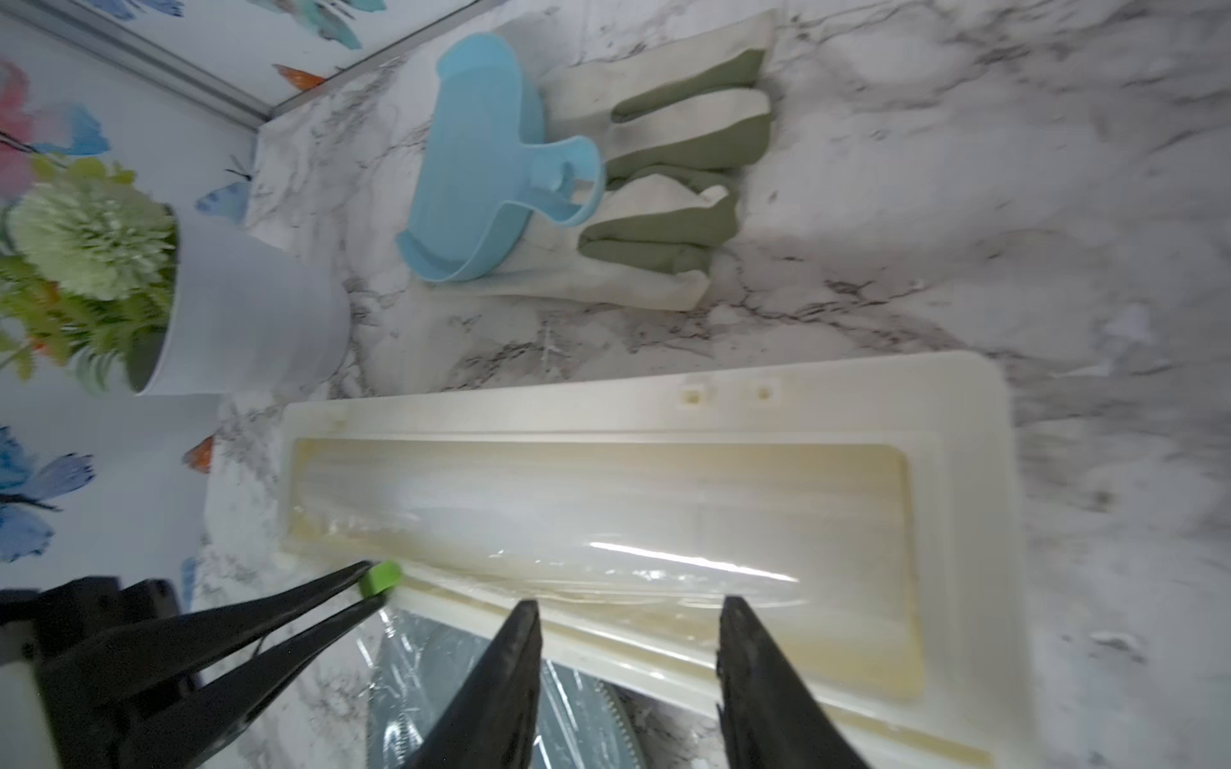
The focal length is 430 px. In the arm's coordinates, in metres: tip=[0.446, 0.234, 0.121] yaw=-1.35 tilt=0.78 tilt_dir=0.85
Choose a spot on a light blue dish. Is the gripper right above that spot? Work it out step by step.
Light blue dish: at (494, 174)
Spot straight below the gripper: (748, 538)
Offset right in the picture ≈ -0.149 m
Offset up in the picture ≈ 0.198 m
Picture right, in the arm's axes = (cos(yaw), sin(yaw)) = (cos(-1.35), sin(-1.35)) = (0.219, -0.976)
Picture up, in the arm's axes = (-sin(yaw), cos(yaw)) = (0.976, 0.219)
Move = offset right × picture right + offset up × picture up = -0.149 × (0.219, -0.976) + 0.198 × (0.976, 0.219) = (0.161, 0.189) m
New position = tip + move = (0.446, 0.234) + (0.161, 0.189) = (0.607, 0.423) m
Distance to move = √(0.161² + 0.189²) = 0.248 m
Lined up (within 0.02 m)? 0.248 ≥ 0.02, so no
